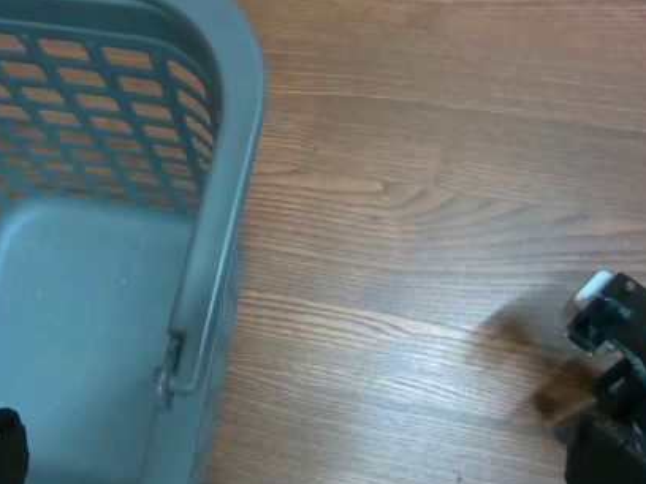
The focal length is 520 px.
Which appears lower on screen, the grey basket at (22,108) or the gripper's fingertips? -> the gripper's fingertips
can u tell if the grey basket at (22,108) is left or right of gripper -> left
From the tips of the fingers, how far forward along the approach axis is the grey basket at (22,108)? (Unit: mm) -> about 262 mm
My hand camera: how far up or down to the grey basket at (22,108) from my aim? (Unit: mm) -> up: 15 mm
